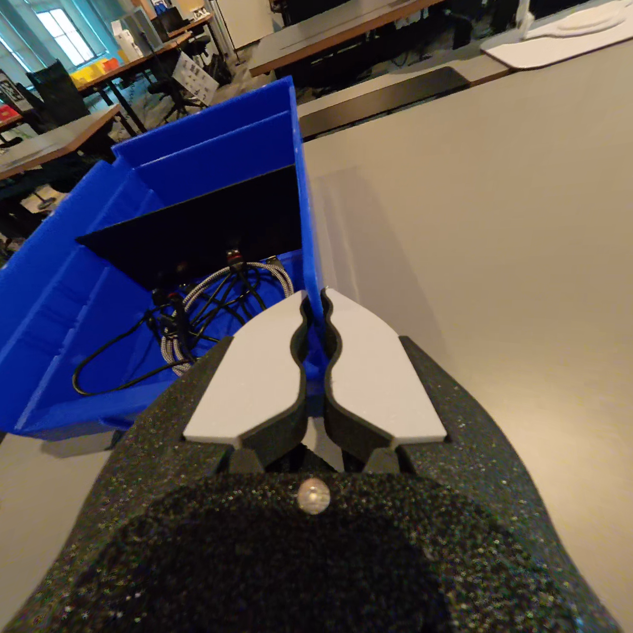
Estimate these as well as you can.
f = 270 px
Question: How distant is the spot at pixel 85,281 from the black divider located at 205,219? Report lengths in metres. Roughly is fine. Digits only.
Answer: 0.11

Question: distance camera the blue bin located at 219,161
Report lengths in metres. Roughly is fine. Digits only.
Answer: 0.31

Question: What margin of depth does the spot at pixel 257,123 have over the spot at pixel 500,381? Report lengths in metres. Roughly is fine. Digits only.
Answer: 0.13

Question: In three-dimensional space, how far apart are the grey table located at 479,239 and the blue bin located at 219,161? Report lengths in metres. Roughly is fine. Digits only.
Answer: 0.29

Question: How far is the black divider located at 205,219 from me, looking through this camera? Report lengths in metres. Roughly is fine. Digits only.
Answer: 0.23

